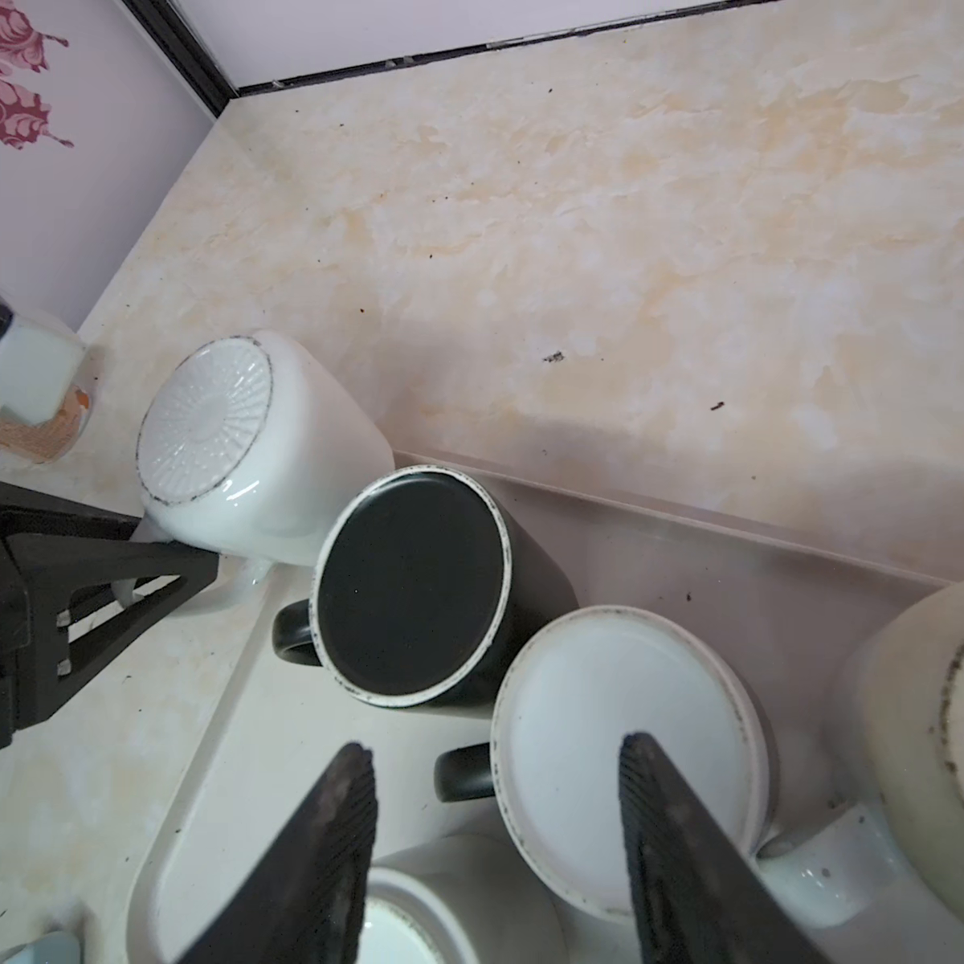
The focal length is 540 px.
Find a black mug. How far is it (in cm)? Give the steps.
Pixel: (438, 587)
Edge pixels: (347, 689), (503, 509)
Apparent size = √((503 - 347)² + (689 - 509)²) = 238 px
Actual size ≈ 7.6 cm
Depth = focal length · actual size / apparent size = 540 · 7.6 / 238 = 17.2 cm
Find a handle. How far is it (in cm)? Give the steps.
Pixel: (293, 644)
Edge pixels: (287, 606), (298, 663)
Apparent size = √((298 - 287)² + (663 - 606)²) = 58 px
Actual size ≈ 2.4 cm
Depth = focal length · actual size / apparent size = 540 · 2.4 / 58 = 22.3 cm
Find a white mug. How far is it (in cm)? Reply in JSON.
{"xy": [261, 447], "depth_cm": 21.5}
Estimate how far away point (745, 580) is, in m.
0.236
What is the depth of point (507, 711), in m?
0.152
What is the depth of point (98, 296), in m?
0.631
